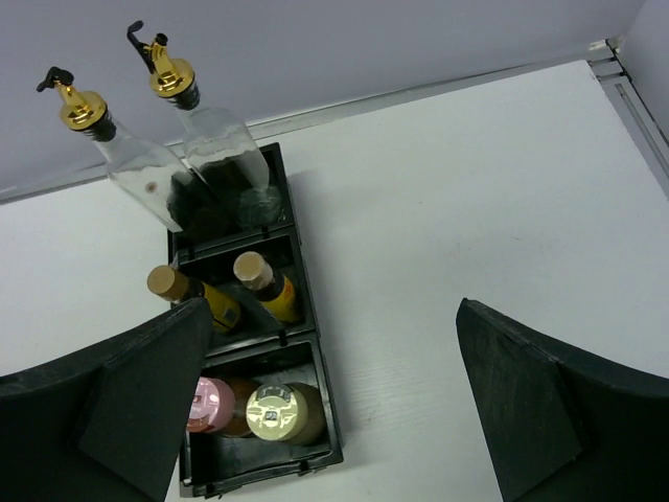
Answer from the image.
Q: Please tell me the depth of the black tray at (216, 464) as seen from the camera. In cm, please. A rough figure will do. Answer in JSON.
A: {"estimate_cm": 44}
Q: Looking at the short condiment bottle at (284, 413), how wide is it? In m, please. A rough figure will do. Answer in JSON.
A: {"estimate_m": 0.05}
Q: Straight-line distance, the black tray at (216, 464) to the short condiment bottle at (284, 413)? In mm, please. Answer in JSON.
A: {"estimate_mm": 158}
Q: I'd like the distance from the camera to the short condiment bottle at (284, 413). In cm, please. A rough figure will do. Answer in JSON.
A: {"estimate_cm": 35}
